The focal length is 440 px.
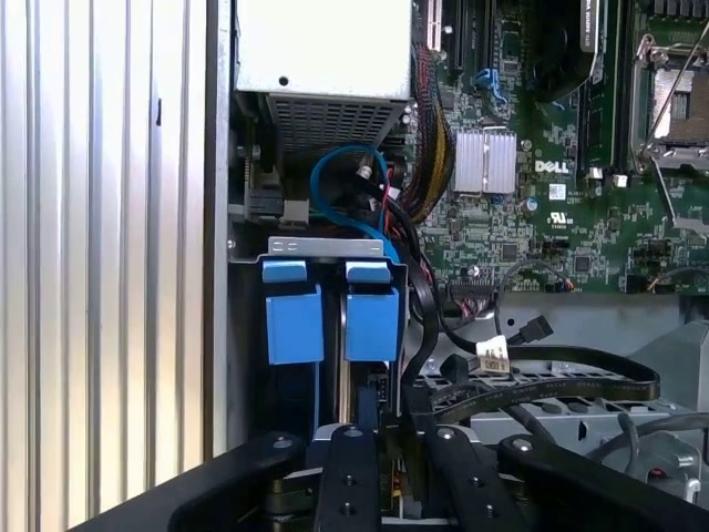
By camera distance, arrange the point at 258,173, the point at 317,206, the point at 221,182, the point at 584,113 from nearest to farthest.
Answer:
the point at 221,182
the point at 258,173
the point at 317,206
the point at 584,113

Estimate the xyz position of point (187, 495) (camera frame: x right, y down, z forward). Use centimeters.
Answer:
(-3.4, 4.5, 8.7)

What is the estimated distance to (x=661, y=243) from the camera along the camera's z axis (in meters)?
0.324

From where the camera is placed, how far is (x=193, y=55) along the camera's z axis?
30.6 cm

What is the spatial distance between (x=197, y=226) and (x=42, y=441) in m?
0.186

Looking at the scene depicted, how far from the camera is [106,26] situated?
29.9 cm

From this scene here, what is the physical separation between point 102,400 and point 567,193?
0.367 metres

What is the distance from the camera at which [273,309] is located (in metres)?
0.165

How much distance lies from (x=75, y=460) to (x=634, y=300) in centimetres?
43.5

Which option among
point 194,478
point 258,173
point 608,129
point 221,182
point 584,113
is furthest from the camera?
point 584,113

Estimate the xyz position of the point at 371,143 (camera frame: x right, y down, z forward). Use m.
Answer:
(0.008, -0.063, 0.217)

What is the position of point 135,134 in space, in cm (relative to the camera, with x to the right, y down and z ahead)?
(-15.4, -9.5, 30.4)

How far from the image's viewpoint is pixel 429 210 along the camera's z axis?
247mm

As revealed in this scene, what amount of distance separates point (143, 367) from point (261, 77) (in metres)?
0.242

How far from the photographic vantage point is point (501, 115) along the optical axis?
1.013 ft

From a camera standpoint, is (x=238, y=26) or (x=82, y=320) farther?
(x=82, y=320)

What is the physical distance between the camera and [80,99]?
29.8 centimetres

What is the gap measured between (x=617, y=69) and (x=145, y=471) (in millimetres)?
438

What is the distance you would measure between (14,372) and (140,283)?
104 mm

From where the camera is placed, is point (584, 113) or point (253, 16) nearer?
point (253, 16)

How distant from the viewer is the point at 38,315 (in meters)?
0.300

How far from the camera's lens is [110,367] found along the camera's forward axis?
0.309 meters

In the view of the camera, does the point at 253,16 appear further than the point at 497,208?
No
